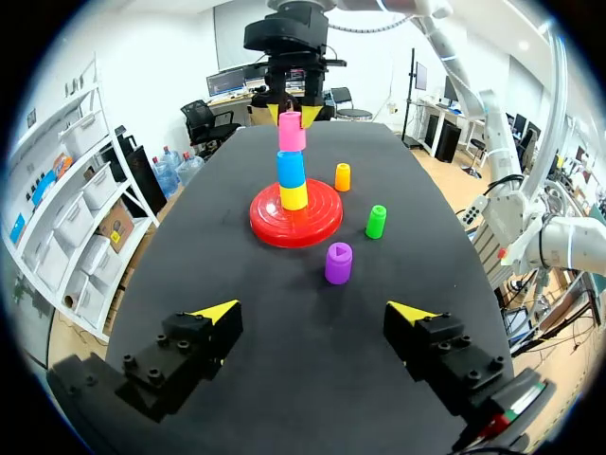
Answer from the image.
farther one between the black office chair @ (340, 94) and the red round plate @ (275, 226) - the black office chair
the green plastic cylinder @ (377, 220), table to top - 0.05 m
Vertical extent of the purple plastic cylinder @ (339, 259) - 0.05 m
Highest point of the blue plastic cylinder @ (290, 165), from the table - 0.12 m
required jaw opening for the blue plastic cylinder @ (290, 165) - 0.04 m
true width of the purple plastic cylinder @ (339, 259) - 0.03 m
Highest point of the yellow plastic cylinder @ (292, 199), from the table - 0.06 m
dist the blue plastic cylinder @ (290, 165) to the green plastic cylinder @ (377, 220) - 0.16 m
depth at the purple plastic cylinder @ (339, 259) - 0.24 m
